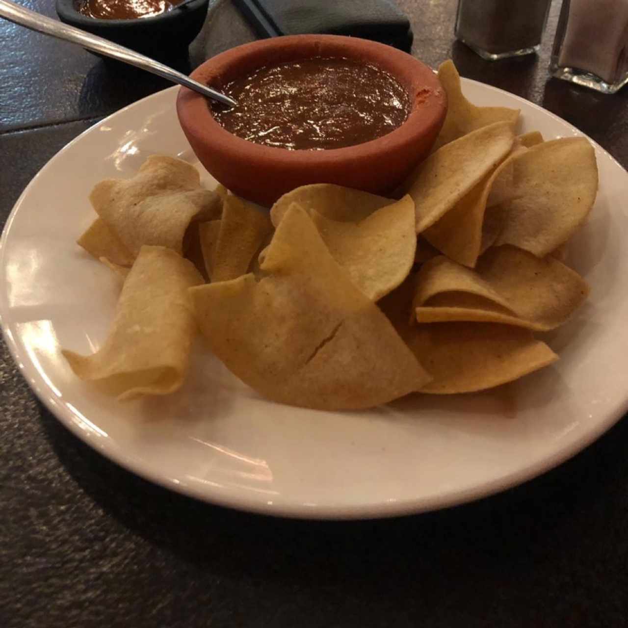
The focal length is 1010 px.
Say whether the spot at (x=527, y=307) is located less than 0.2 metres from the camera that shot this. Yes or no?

no

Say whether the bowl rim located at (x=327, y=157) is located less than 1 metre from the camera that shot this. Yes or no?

yes

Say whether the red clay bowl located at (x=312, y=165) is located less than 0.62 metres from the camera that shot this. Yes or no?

yes

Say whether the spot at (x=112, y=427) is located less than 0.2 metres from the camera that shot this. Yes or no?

no

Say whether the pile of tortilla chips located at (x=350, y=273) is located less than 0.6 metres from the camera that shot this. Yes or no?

yes

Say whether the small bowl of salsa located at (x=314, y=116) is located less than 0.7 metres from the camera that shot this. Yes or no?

yes

